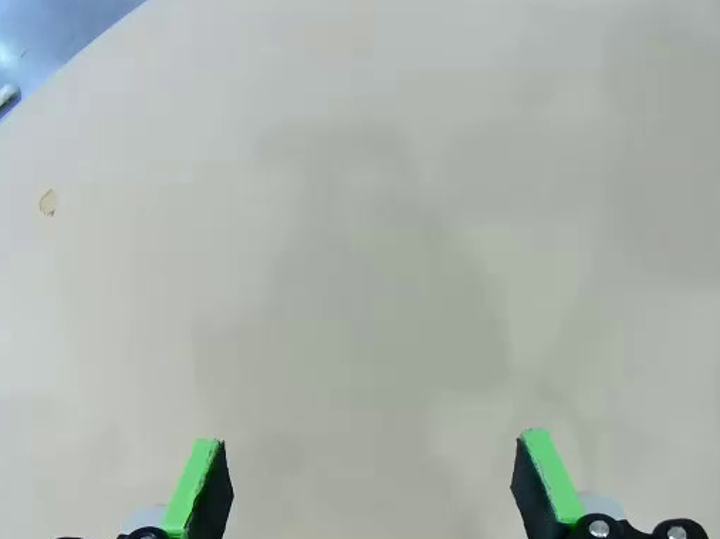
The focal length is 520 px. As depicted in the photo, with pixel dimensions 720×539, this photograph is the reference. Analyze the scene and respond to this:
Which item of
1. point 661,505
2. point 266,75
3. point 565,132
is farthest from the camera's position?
point 266,75

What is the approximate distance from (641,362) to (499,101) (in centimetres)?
16.0

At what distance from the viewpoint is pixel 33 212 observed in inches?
11.88

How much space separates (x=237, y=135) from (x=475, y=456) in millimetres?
218

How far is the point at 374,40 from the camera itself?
0.946 feet

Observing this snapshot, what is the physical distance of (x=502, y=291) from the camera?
0.252 m

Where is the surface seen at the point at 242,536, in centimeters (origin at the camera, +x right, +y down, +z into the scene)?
(-6.4, 14.2, 24.4)

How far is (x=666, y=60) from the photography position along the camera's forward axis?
26.3 centimetres

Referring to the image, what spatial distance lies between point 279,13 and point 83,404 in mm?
271

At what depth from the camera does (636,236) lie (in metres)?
0.247

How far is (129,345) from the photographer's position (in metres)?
0.273

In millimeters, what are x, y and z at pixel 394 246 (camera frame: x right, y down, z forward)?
(17, -12, 263)

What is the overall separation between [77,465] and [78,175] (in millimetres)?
184

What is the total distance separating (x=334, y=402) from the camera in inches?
9.93

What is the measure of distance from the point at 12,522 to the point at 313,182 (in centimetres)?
30.4

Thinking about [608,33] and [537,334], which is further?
[608,33]

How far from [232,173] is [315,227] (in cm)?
6.0

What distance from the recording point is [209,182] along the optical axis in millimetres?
284

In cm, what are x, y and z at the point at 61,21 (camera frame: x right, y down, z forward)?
(-108.5, -92.2, 151.2)

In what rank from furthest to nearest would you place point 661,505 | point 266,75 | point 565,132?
point 266,75 > point 565,132 > point 661,505

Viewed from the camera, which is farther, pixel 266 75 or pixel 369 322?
pixel 266 75

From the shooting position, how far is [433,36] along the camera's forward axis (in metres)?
0.284

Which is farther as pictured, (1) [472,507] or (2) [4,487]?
(2) [4,487]
